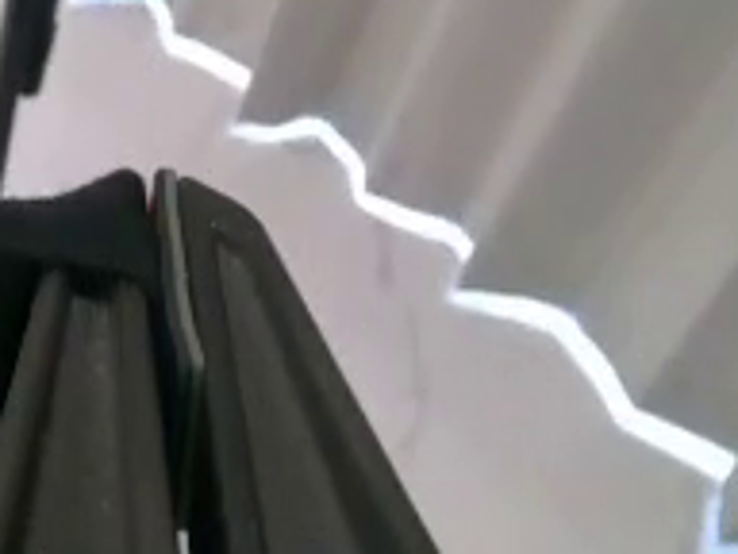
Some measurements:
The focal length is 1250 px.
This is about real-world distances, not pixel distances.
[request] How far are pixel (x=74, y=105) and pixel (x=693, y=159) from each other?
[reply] roughly 77 centimeters
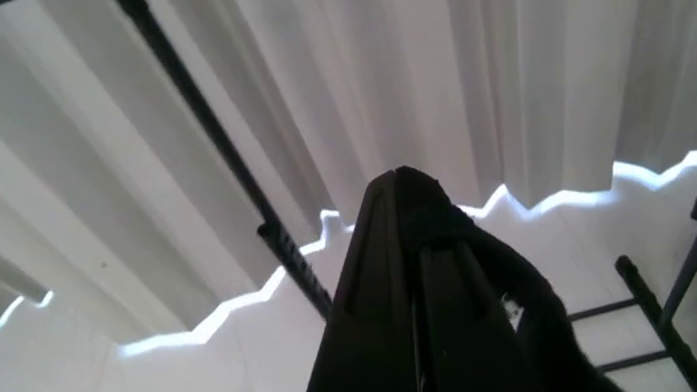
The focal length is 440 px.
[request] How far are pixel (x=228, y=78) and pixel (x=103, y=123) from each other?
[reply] roughly 32 centimeters
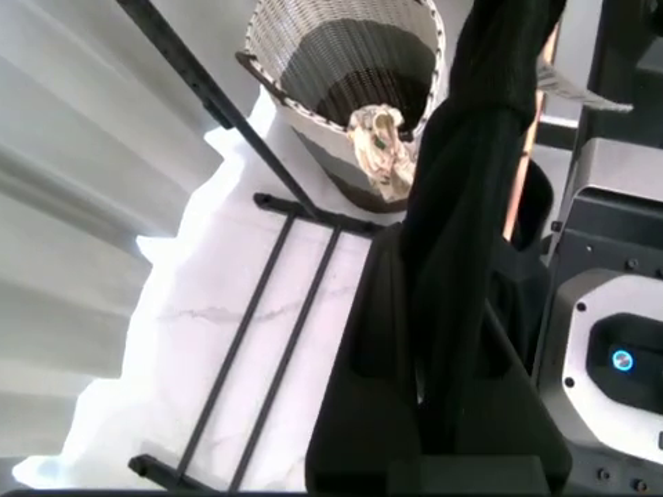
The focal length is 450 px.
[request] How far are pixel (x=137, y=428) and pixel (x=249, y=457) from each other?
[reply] roughly 31 centimeters
